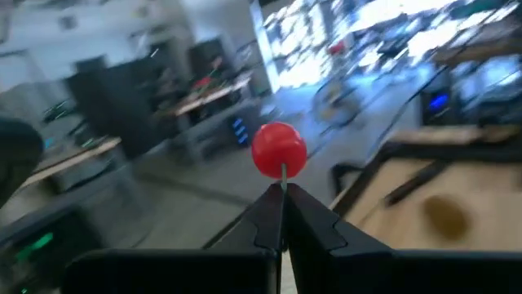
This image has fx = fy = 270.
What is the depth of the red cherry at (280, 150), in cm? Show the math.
True size ≈ 2.4 cm
Endpoints: (252, 150), (306, 150)
Apparent size = 306 - 252 = 54 px
Depth = focal length · true size / apparent size = 270 · 2.4 / 54 = 12.0 cm
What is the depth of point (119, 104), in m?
3.410
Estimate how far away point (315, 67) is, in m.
4.333
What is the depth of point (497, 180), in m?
0.487
